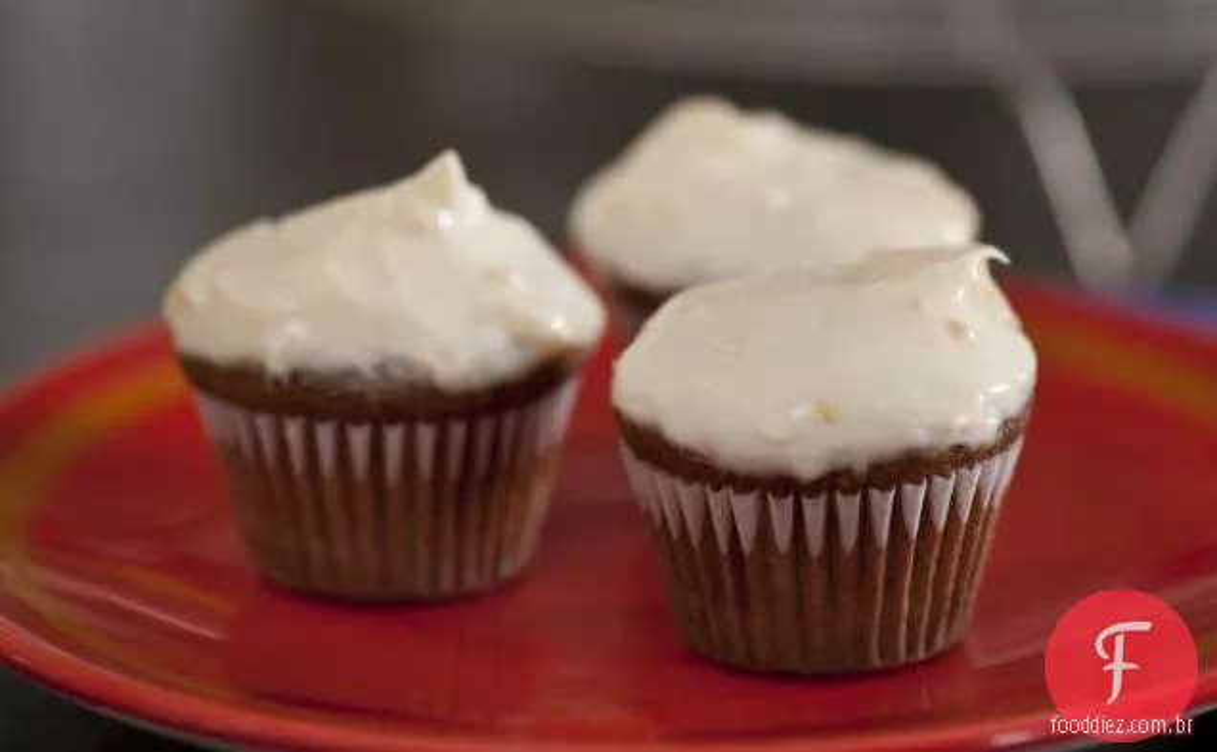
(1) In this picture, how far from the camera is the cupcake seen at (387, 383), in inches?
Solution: 17.4 inches.
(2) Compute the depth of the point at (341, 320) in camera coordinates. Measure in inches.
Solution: 17.3 inches.
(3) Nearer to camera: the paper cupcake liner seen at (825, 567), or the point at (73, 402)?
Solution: The paper cupcake liner seen at (825, 567).
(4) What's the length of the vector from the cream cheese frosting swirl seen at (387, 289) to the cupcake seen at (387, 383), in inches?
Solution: 0.6 inches.
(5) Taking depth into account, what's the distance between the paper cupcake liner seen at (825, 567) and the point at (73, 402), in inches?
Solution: 6.5 inches.
